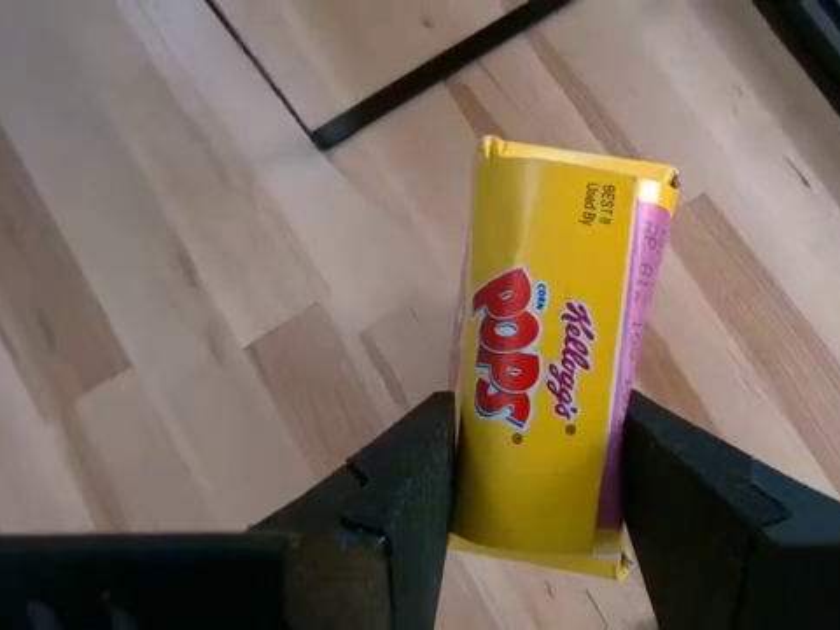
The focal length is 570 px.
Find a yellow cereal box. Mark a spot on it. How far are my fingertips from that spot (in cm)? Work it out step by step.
Where the fingertips would meet: pixel (540, 412), depth: about 10.9 cm
Yellow cereal box: pixel (573, 209), depth: about 9.5 cm
Forward = object depth - fingertip depth = 9.5 - 10.9 = -1.4 cm
Right of the fingertips: about 0.4 cm
Down from the fingertips: about -3.6 cm
Distance = sqrt(forward^2 + right^2 + down^2) = sqrt((-1.4)^2 + 0.4^2 + (-3.6)^2) = 3.9 cm
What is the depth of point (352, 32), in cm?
26.0
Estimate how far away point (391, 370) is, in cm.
24.1
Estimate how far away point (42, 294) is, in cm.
24.6
